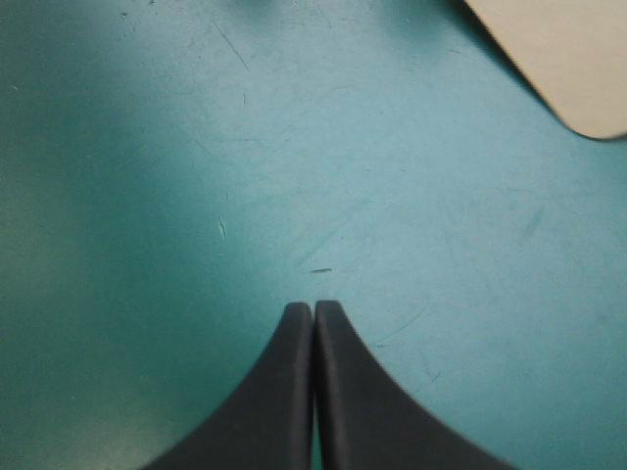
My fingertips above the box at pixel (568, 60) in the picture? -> no
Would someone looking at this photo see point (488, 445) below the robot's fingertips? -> yes
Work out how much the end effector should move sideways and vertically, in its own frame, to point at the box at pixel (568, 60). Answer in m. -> right by 0.131 / up by 0.056
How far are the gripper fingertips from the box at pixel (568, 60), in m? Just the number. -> 0.211
